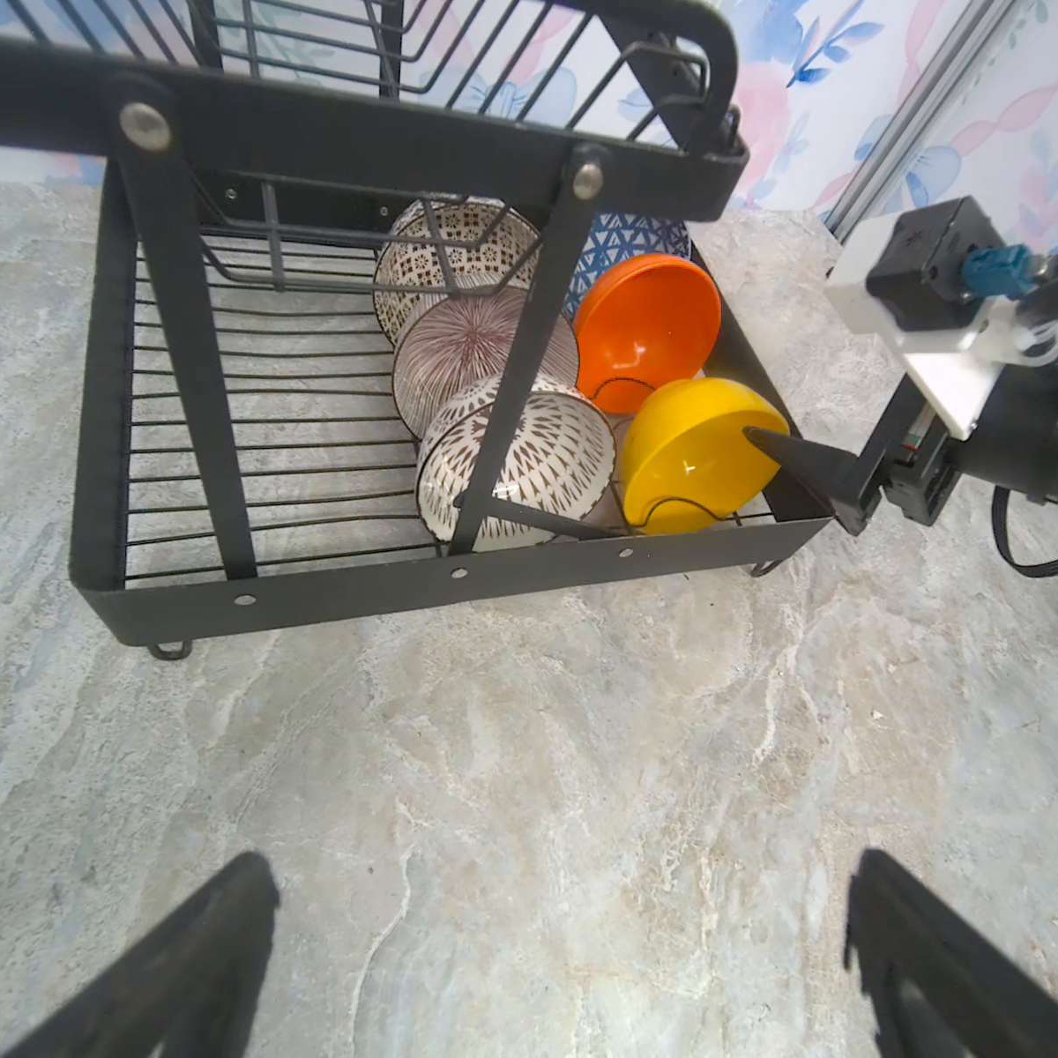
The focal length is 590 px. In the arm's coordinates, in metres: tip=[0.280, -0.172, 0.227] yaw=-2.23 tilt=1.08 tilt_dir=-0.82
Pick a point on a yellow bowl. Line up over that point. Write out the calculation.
Yellow bowl: at (691, 460)
Going straight down, the gripper lands at: (418, 939)
Error right in the picture ~ 0.124 m
Error up in the picture ~ 0.227 m
Picture right, in the arm's axes = (cos(yaw), sin(yaw)) = (cos(-2.23), sin(-2.23)) = (-0.612, -0.790)
Picture up, in the arm's axes = (-sin(yaw), cos(yaw)) = (0.790, -0.612)
Move = error right * picture right + error up * picture up = 0.124 * (-0.612, -0.790) + 0.227 * (0.790, -0.612) = (0.103, -0.237) m
Goal = tip + move = (0.280, -0.172) + (0.103, -0.237) = (0.383, -0.409) m
Distance to move = sqrt(0.103**2 + (-0.237)**2) = 0.258 m
Already lined up (within 0.02 m)? 0.258 >= 0.02, so no
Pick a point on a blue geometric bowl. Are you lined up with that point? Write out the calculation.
Blue geometric bowl: at (626, 236)
Going straight down, the gripper lands at: (418, 939)
Error right in the picture ~ 0.080 m
Error up in the picture ~ 0.381 m
Picture right, in the arm's axes = (cos(yaw), sin(yaw)) = (cos(-2.23), sin(-2.23)) = (-0.612, -0.790)
Picture up, in the arm's axes = (-sin(yaw), cos(yaw)) = (0.790, -0.612)
Move = error right * picture right + error up * picture up = 0.080 * (-0.612, -0.790) + 0.381 * (0.790, -0.612) = (0.252, -0.296) m
Goal = tip + move = (0.280, -0.172) + (0.252, -0.296) = (0.532, -0.468) m
Distance to move = sqrt(0.252**2 + (-0.296)**2) = 0.389 m
Lined up (within 0.02 m)? 0.389 >= 0.02, so no
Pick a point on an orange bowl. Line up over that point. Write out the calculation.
Orange bowl: at (650, 317)
Going straight down, the gripper lands at: (418, 939)
Error right in the picture ~ 0.112 m
Error up in the picture ~ 0.356 m
Picture right, in the arm's axes = (cos(yaw), sin(yaw)) = (cos(-2.23), sin(-2.23)) = (-0.612, -0.790)
Picture up, in the arm's axes = (-sin(yaw), cos(yaw)) = (0.790, -0.612)
Move = error right * picture right + error up * picture up = 0.112 * (-0.612, -0.790) + 0.356 * (0.790, -0.612) = (0.213, -0.306) m
Goal = tip + move = (0.280, -0.172) + (0.213, -0.306) = (0.493, -0.478) m
Distance to move = sqrt(0.213**2 + (-0.306)**2) = 0.373 m
Already lined up (within 0.02 m)? 0.373 >= 0.02, so no
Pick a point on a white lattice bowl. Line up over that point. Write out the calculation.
White lattice bowl: at (562, 453)
Going straight down, the gripper lands at: (418, 939)
Error right in the picture ~ 0.051 m
Error up in the picture ~ 0.237 m
Picture right, in the arm's axes = (cos(yaw), sin(yaw)) = (cos(-2.23), sin(-2.23)) = (-0.612, -0.790)
Picture up, in the arm's axes = (-sin(yaw), cos(yaw)) = (0.790, -0.612)
Move = error right * picture right + error up * picture up = 0.051 * (-0.612, -0.790) + 0.237 * (0.790, -0.612) = (0.156, -0.185) m
Goal = tip + move = (0.280, -0.172) + (0.156, -0.185) = (0.436, -0.357) m
Distance to move = sqrt(0.156**2 + (-0.185)**2) = 0.242 m
Already lined up (within 0.02 m)? 0.242 >= 0.02, so no
